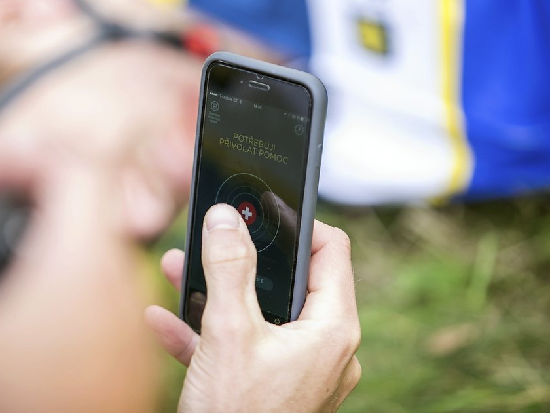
- Depth estimate for the black phone case at column 310, row 168, please. Report lengths in mm. Roughly is fine. Format: JSON
- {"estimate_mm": 486}
- What distance separates the smartphone at column 256, row 176 from the camera, in mm? Roughly is fine. Format: JSON
- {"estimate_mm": 506}
- 30 mm wide hole, the smartphone at column 256, row 176 pass or not
Format: JSON
- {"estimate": false}
- What's the actual width across the black phone case at column 310, row 168, in mm? Roughly is fine. Format: JSON
- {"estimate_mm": 60}
